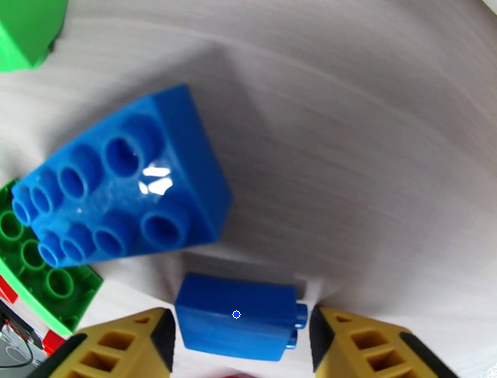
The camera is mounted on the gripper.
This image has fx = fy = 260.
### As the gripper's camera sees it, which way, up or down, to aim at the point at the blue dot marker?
Up.

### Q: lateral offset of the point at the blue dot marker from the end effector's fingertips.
Left 0.5 cm.

